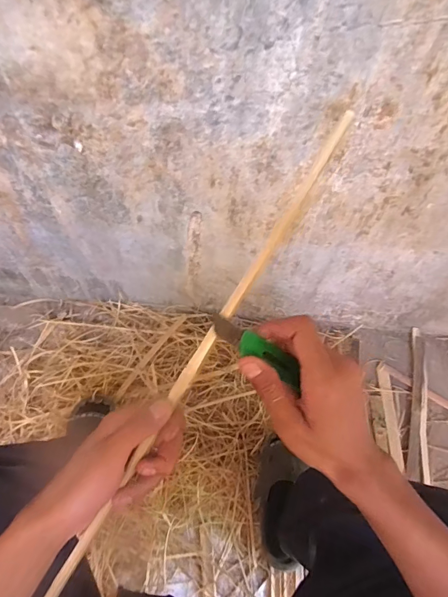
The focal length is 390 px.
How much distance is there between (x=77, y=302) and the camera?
3.462ft

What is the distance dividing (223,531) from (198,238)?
25.13 inches

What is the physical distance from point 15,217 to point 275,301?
0.622 meters

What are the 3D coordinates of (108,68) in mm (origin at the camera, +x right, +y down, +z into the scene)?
(-156, -293, 544)

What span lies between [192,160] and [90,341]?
1.774 ft

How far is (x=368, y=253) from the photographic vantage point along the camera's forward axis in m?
0.833

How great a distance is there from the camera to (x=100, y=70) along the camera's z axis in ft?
1.790

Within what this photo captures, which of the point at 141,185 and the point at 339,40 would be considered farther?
the point at 141,185

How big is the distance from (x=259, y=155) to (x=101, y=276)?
49.9 centimetres

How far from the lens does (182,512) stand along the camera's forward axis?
0.813 m

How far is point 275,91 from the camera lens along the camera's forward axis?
0.564 meters

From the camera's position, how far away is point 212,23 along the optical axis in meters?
0.500

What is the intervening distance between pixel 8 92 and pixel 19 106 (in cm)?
2.1

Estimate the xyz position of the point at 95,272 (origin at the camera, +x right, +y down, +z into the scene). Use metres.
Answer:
(-0.319, -0.056, 0.943)

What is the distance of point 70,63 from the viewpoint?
54.0 centimetres

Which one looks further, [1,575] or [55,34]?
[55,34]

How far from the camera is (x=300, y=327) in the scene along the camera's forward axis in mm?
306

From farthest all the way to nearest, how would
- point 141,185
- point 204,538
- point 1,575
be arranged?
point 204,538
point 141,185
point 1,575

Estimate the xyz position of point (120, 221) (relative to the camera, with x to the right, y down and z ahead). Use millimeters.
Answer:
(-210, -144, 784)

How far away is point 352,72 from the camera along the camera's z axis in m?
0.542

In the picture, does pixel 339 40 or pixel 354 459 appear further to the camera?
pixel 339 40

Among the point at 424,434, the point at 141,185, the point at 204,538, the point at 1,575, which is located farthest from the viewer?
the point at 424,434

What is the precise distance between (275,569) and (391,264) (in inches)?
26.74
